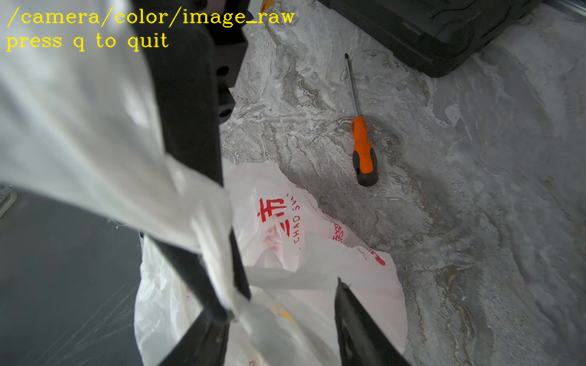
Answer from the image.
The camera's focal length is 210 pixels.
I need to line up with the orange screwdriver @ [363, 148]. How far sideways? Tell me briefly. Around 11.5 cm to the right.
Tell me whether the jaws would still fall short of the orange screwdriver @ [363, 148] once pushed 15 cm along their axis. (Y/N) Y.
